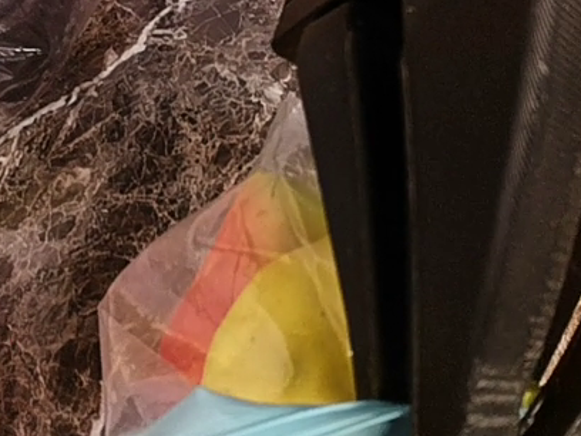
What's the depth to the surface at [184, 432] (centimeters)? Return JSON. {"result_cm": 6.4}
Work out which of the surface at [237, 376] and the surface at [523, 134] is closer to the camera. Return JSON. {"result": "surface at [523, 134]"}
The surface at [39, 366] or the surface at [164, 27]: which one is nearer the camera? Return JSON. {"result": "surface at [39, 366]"}
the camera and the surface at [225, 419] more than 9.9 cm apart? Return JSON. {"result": false}
